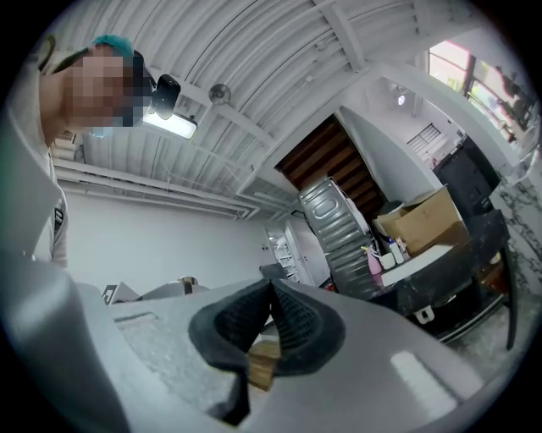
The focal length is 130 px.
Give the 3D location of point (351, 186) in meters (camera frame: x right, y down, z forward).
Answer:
(1.575, -0.590, 2.243)

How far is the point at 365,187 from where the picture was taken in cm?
223.8

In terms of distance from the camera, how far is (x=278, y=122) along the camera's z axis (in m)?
1.62

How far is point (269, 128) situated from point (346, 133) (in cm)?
124.5

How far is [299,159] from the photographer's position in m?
2.10

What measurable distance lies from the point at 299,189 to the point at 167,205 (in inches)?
94.12

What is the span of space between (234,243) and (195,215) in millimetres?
892

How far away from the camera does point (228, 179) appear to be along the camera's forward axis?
2.25 m

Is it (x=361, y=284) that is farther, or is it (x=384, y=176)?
(x=384, y=176)

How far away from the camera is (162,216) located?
5.360 ft

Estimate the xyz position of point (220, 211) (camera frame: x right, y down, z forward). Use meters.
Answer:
(-1.029, -0.091, 2.463)

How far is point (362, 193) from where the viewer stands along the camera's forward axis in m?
2.30

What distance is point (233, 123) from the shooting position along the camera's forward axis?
1447 millimetres

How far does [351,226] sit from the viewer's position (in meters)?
1.21

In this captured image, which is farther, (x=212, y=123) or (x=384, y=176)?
(x=384, y=176)

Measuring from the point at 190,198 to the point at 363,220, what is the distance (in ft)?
8.02

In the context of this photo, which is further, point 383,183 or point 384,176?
point 383,183
